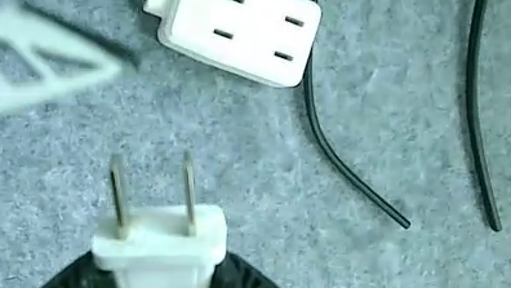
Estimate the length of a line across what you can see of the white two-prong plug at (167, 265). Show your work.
Real size: about 2.3 cm
Opposite edges: (92, 247), (211, 276)
Size in pixels = sqrt((211 - 92)^2 + (276 - 247)^2) = 122 px
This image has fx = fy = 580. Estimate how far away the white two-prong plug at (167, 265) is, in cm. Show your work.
Depth = focal length * real size / size in pixels = 580 * 2.3 / 122 = 10.9 cm
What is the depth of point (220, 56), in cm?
19.0
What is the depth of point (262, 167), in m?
0.222
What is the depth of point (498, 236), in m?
0.253
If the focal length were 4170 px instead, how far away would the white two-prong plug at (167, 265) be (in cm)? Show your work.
Depth = focal length * real size / size in pixels = 4170 * 2.3 / 122 = 78.6 cm
